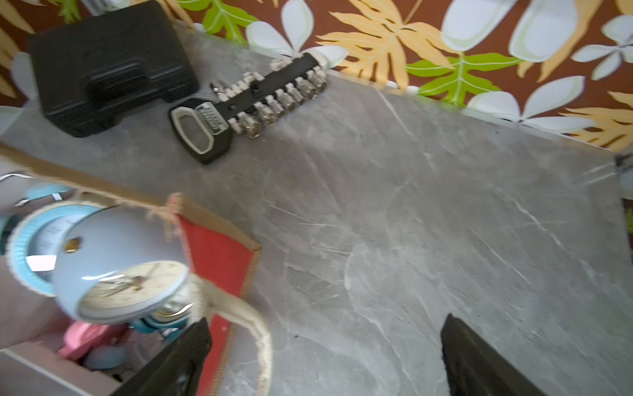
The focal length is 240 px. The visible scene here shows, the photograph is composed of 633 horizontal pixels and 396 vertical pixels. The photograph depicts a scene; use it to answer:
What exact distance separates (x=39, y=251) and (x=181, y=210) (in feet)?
0.47

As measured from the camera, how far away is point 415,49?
0.45 metres

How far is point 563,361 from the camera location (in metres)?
0.35

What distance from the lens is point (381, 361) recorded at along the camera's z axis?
33.6 centimetres

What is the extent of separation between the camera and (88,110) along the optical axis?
393 millimetres

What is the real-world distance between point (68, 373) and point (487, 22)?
2.161 feet

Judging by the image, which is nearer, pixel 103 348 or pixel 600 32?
pixel 103 348

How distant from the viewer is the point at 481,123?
1.597 feet

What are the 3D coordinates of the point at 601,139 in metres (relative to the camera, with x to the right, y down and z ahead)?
(0.590, -0.113, 0.487)

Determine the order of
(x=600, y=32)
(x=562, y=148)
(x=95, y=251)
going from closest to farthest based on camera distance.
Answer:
(x=95, y=251) < (x=600, y=32) < (x=562, y=148)

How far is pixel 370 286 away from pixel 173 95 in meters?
0.47

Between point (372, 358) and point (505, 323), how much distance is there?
8.38 inches

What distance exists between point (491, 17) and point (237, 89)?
444 millimetres

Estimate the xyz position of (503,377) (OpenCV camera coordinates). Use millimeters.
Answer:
(48, 43, 61)

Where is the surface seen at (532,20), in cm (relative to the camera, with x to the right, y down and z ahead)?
(32.8, -25.2, 36.0)

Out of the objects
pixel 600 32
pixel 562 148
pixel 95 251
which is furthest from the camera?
pixel 562 148

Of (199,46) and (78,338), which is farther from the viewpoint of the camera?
(199,46)

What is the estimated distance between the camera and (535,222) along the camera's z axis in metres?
0.42

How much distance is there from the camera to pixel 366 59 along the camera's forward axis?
500 millimetres

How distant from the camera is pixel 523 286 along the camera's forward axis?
37.9cm

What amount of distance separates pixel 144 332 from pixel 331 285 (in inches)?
9.13

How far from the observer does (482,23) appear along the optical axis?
0.38 meters

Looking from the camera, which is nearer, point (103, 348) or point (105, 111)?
point (103, 348)
